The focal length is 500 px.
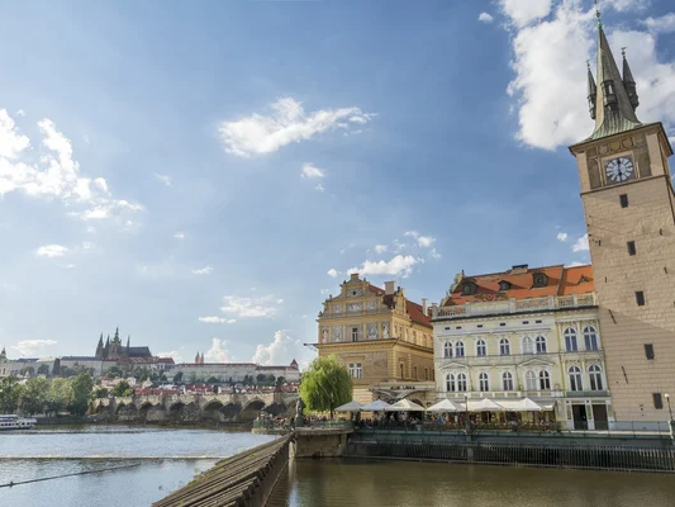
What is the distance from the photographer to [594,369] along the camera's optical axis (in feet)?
115

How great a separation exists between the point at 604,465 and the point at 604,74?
2961cm

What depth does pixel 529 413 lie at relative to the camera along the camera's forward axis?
36.6 m

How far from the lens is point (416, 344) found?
172 ft

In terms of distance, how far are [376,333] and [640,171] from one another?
25687mm

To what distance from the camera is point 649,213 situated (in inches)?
1389

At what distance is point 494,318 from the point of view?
39079 mm

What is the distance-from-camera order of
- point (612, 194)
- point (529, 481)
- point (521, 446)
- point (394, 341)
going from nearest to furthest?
point (529, 481) → point (521, 446) → point (612, 194) → point (394, 341)

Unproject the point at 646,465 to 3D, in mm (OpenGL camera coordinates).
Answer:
(17002, -11676, -27385)

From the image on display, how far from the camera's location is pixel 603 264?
36.1 m

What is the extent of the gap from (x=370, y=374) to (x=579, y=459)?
70.3ft

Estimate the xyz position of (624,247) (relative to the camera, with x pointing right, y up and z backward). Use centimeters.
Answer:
(2056, 39, -3563)

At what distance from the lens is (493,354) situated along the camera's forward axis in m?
38.7

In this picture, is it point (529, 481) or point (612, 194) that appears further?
point (612, 194)

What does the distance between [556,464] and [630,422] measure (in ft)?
21.8

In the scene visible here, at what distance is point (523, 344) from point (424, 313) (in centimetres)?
2108

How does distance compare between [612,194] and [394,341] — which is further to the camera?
[394,341]

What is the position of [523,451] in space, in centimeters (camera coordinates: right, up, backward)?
(1152, -1226, -3092)

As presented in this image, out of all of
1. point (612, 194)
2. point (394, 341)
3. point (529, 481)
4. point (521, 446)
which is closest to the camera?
point (529, 481)

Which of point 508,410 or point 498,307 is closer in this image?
point 508,410

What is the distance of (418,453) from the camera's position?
34.7 meters

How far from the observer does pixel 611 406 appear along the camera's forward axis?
1334 inches

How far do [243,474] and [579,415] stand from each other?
29533mm
